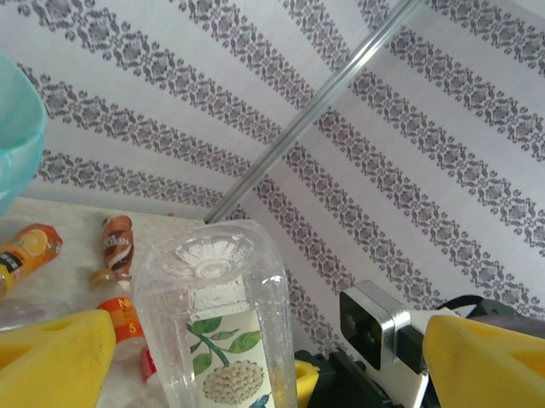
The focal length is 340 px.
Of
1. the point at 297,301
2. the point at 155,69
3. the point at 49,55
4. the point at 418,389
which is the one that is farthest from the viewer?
the point at 297,301

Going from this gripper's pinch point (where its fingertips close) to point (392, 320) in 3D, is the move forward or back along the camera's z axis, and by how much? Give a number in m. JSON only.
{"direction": "forward", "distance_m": 0.099}

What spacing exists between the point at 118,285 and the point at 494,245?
764mm

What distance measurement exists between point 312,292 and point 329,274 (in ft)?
0.231

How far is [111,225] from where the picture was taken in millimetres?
653

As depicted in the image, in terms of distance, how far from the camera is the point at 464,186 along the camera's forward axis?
75.4 cm

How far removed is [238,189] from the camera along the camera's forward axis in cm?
104.2

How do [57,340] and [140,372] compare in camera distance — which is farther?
[140,372]

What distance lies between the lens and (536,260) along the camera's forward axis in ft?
2.222

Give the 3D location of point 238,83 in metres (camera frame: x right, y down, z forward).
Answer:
(-0.062, -0.274, 0.744)

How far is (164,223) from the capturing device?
88.4 centimetres

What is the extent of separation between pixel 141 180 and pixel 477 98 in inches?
31.47

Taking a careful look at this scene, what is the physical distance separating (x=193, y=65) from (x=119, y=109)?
16.2cm

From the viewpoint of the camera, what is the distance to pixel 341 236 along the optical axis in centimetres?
88.6

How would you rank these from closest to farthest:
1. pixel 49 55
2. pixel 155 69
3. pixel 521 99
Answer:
1. pixel 49 55
2. pixel 155 69
3. pixel 521 99

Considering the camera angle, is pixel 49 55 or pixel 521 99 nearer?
pixel 49 55

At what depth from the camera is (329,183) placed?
0.917 m

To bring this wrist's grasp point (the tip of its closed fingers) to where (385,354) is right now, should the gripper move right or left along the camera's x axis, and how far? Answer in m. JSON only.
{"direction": "right", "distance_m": 0.070}

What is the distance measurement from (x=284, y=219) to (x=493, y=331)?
898 mm

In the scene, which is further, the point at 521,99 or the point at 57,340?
the point at 521,99

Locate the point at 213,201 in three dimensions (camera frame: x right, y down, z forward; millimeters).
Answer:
(-166, -15, 1043)

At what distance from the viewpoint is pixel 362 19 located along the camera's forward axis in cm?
81.5

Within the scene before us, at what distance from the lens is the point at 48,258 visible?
1.689 feet

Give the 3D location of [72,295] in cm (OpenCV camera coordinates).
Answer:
(-31.6, 14.5, 54.1)

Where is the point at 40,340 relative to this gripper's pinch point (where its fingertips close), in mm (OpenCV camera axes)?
(-50, -5, -22)

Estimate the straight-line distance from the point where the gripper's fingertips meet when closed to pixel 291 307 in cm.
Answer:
90.7

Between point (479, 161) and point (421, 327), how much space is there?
2.284ft
